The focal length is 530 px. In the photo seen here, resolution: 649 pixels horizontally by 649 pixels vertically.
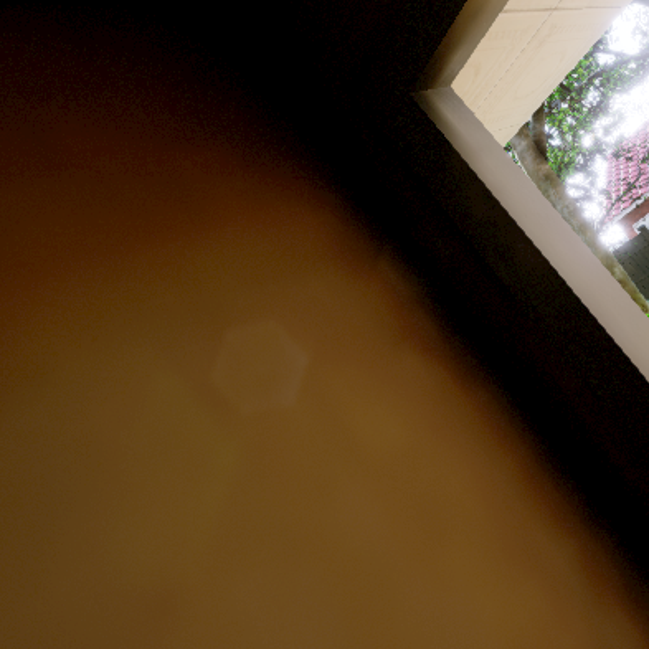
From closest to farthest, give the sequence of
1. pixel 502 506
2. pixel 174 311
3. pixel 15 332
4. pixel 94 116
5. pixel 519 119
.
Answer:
pixel 15 332, pixel 174 311, pixel 502 506, pixel 94 116, pixel 519 119

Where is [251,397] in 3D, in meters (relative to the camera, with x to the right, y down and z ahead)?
(-0.13, 0.13, 0.95)

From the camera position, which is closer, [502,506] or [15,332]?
[15,332]

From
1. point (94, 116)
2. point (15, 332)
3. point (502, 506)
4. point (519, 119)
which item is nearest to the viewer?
point (15, 332)

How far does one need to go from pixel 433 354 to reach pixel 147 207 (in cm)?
67

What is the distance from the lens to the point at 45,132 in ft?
3.44

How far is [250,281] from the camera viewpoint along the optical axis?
107cm

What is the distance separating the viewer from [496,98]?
3318 mm

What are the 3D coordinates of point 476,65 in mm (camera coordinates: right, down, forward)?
(825, -1407, 2767)

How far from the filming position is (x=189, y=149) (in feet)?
3.83

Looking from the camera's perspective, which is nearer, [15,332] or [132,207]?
[15,332]

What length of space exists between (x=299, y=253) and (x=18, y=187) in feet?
1.76

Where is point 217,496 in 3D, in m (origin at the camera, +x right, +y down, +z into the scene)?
(-0.17, 0.27, 0.85)

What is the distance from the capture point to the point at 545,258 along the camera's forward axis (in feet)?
3.44

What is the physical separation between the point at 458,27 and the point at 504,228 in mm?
415

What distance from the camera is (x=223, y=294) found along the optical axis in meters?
1.03

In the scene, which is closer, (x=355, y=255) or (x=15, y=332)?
(x=15, y=332)

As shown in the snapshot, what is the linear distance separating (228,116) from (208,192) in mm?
254

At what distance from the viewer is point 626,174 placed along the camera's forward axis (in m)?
26.4

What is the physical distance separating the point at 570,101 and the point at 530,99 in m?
11.0

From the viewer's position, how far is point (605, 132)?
1684 centimetres

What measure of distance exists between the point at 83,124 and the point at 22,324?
47cm

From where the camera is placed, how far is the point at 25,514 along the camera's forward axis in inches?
29.6
